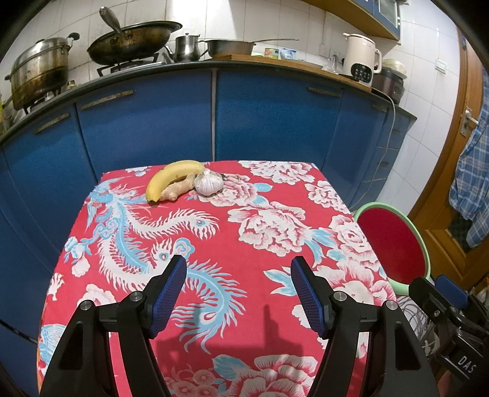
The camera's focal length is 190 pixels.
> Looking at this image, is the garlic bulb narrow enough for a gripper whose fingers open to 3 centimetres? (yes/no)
no
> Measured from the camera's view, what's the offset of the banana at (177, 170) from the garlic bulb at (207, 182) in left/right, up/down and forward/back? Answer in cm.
left: 7.1 centimetres, up: 3.2 centimetres and forward: 3.4 centimetres
